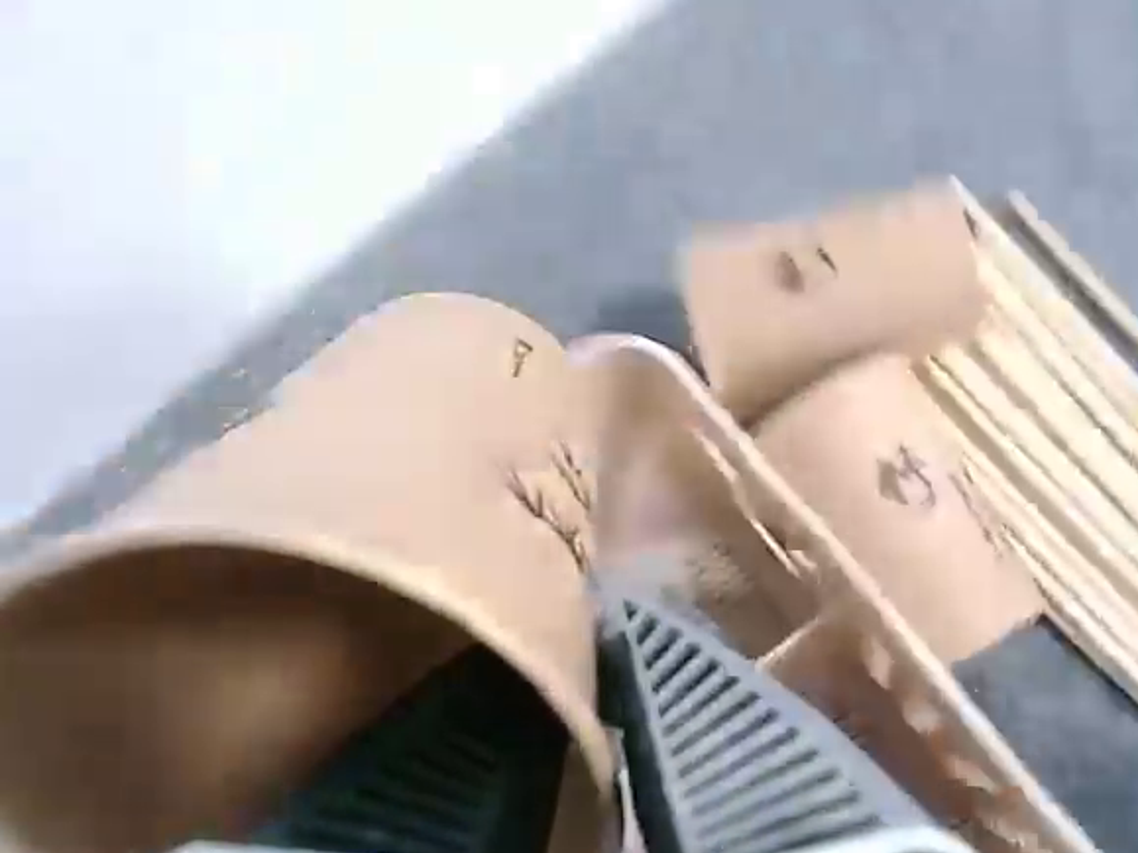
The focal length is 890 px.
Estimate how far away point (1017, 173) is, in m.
0.340
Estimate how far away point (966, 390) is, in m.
0.319
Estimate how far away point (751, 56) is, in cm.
38.5
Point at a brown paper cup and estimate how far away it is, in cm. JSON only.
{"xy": [789, 299], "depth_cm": 26.7}
